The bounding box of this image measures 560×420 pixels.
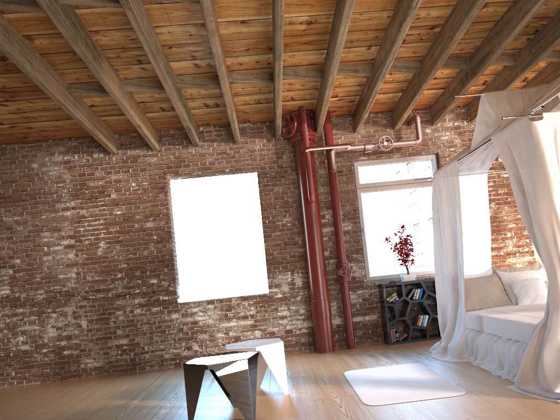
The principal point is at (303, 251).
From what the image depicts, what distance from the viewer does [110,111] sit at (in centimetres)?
613

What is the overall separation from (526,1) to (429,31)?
3.15ft

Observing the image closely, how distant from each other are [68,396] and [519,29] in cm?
615

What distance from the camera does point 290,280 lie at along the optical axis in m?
6.93

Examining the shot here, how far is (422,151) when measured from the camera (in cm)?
716

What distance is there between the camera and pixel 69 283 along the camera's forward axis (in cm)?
674

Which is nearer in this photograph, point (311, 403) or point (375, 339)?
point (311, 403)

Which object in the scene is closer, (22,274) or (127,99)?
(127,99)

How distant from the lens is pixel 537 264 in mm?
5829

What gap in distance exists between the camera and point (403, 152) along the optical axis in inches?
281

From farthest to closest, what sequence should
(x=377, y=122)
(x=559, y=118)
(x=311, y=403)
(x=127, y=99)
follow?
(x=377, y=122), (x=127, y=99), (x=311, y=403), (x=559, y=118)

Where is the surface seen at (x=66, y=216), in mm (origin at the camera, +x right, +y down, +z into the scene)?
(-3335, -491, 6782)

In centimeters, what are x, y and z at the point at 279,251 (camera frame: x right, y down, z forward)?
(-36, 0, 694)

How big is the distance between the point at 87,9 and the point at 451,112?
5.13 meters

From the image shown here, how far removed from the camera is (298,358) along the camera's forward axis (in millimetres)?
6384

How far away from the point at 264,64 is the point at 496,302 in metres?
3.73

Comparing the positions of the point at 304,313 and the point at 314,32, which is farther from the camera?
the point at 304,313

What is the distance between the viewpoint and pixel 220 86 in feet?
18.2

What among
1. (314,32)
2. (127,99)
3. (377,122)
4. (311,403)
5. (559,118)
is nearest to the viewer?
(559,118)

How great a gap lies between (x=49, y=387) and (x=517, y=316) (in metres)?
5.65

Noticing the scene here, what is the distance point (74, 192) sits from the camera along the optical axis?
6.82 meters

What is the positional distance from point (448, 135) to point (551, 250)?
13.1ft

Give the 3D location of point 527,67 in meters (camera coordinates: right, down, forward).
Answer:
(2.58, -2.13, 5.59)
